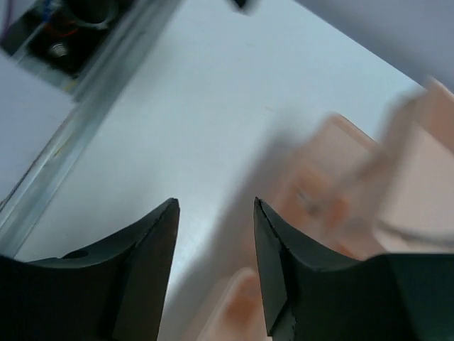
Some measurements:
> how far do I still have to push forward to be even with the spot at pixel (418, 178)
0.080 meters
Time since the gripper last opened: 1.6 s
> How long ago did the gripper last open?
The gripper last opened 1.6 seconds ago.
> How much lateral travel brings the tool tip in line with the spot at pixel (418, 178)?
right 0.185 meters
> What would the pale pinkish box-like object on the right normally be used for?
Probably holding or storing things.
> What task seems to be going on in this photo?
The gripper seems to be reaching over a white surface near some pale pinkish containers, though the exact task isn't clear.
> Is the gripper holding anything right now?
No, its two black fingers are open and nothing is held between them.
